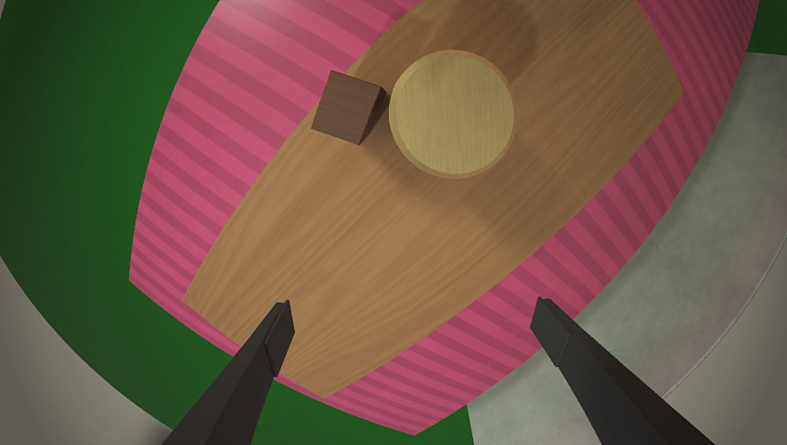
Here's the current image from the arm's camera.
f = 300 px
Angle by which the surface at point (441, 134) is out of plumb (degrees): 90
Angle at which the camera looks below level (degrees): 67
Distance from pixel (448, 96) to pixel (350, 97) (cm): 5.9
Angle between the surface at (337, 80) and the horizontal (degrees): 0
